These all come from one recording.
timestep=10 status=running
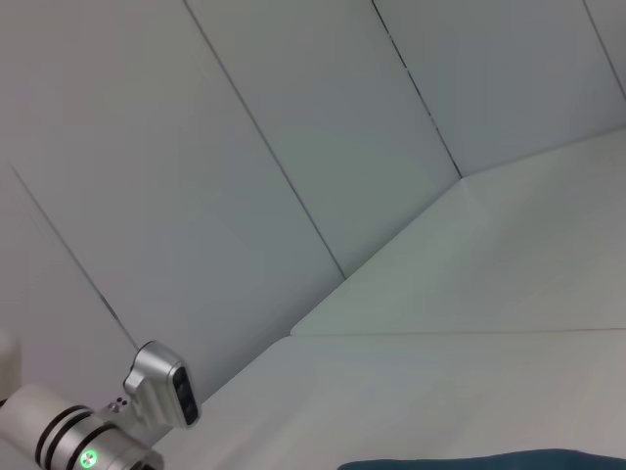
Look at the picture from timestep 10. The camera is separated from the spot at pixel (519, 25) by 109.8 centimeters.
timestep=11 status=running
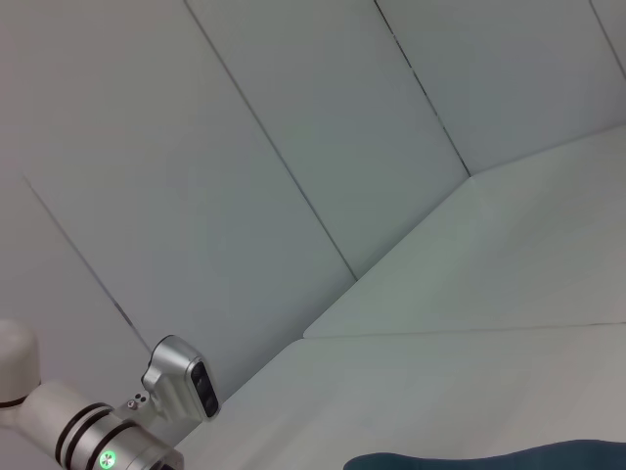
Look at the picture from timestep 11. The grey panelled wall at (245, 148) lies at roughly 109.9 centimeters from the camera.
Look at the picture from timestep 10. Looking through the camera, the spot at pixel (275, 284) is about 109.2 centimeters away.
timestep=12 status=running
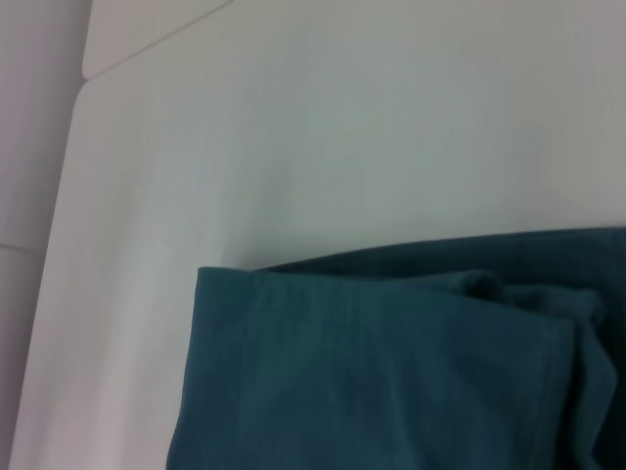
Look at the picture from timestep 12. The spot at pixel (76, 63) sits 75.2 centimeters from the camera.
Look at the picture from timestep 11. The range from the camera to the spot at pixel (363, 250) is 119.6 centimeters.
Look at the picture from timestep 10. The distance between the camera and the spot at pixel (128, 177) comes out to 98.1 centimeters.
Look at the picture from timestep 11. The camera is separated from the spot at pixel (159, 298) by 98.1 centimeters.
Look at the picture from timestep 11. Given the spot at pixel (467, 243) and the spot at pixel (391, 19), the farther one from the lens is the spot at pixel (391, 19).
